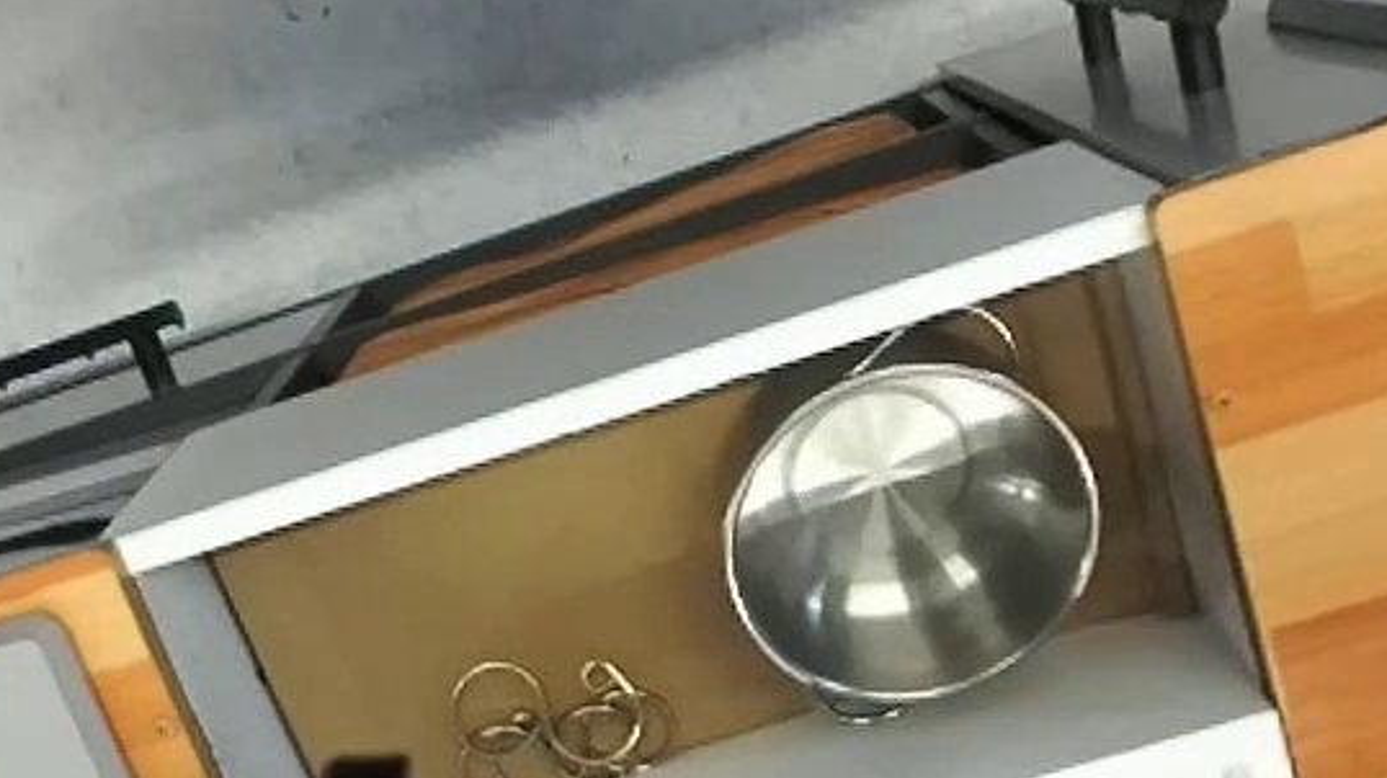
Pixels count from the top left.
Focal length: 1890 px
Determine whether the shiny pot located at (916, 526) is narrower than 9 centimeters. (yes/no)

No.

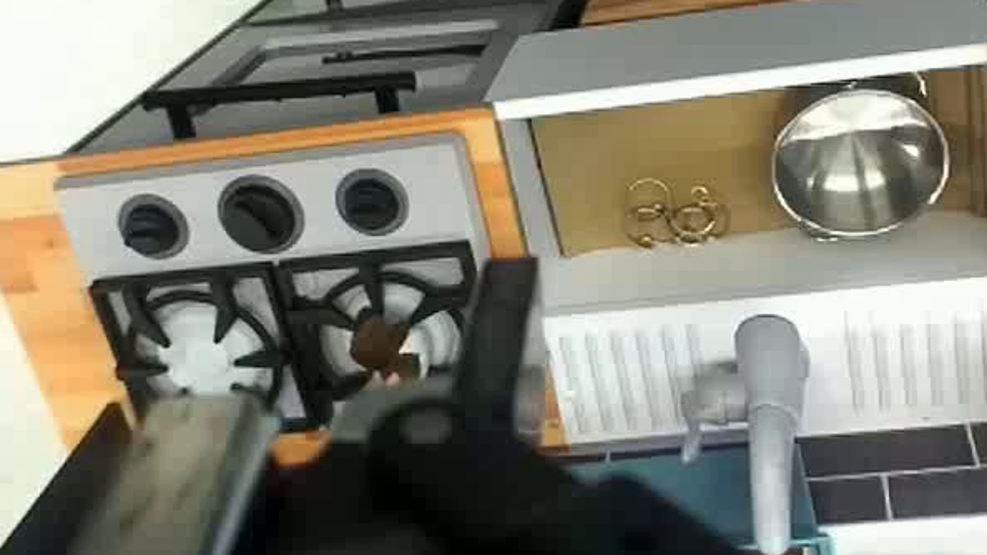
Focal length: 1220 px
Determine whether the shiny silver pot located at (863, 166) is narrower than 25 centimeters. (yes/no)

Yes.

